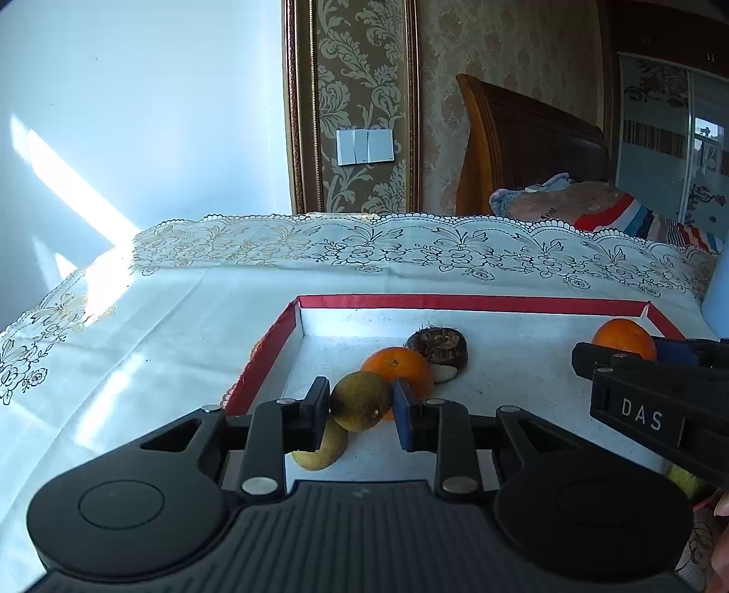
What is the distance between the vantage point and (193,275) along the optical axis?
14.35 inches

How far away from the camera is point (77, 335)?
25.9cm

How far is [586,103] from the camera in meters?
1.596

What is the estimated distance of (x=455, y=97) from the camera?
0.972 meters

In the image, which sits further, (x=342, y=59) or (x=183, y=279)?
(x=342, y=59)

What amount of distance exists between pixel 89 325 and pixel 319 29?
2.471ft

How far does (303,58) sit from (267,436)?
78.8 centimetres

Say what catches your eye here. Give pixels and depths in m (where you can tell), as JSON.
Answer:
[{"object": "yellow-green fruit", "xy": [684, 481]}, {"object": "dark brown halved fruit", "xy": [437, 349], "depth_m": 0.209}, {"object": "round brown-green fruit", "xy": [358, 403], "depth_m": 0.136}]

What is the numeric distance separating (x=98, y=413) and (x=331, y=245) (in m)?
0.333

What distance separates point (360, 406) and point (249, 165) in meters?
0.714

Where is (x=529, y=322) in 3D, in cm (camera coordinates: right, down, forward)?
(13.1, 1.4, 24.3)

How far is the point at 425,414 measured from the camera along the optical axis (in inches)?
4.07

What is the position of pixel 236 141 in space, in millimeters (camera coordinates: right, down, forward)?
(-275, -362, 664)

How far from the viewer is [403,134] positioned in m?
0.859

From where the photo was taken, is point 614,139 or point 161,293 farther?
point 614,139

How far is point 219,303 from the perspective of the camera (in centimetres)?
31.0

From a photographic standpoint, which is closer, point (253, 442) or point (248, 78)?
point (253, 442)

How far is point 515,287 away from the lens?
1.073 feet
